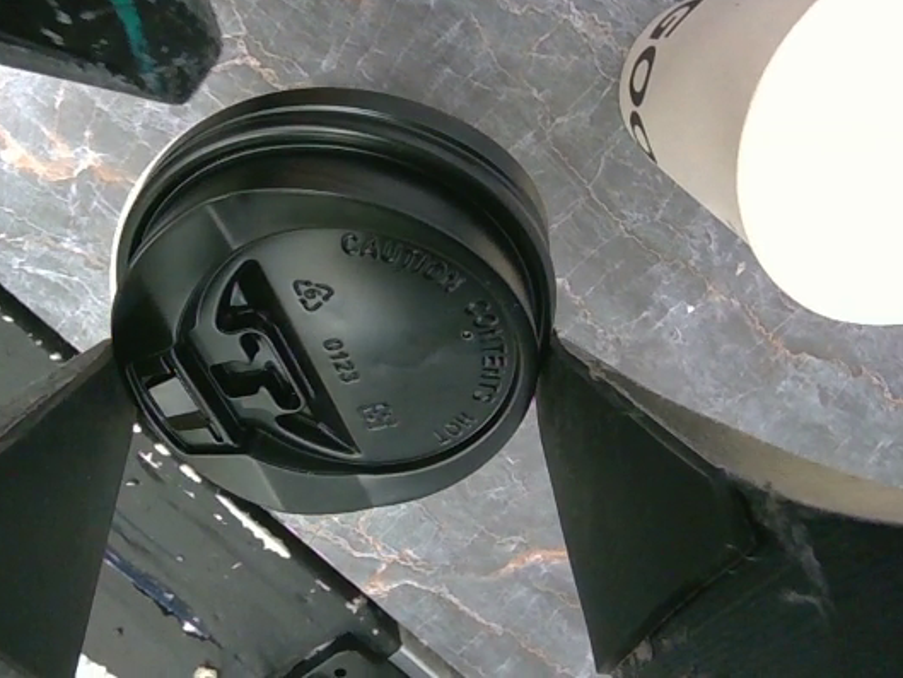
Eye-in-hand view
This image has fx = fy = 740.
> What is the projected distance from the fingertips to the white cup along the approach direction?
About 4.8 cm.
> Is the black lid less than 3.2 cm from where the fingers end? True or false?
True.
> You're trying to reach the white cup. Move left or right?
Right.
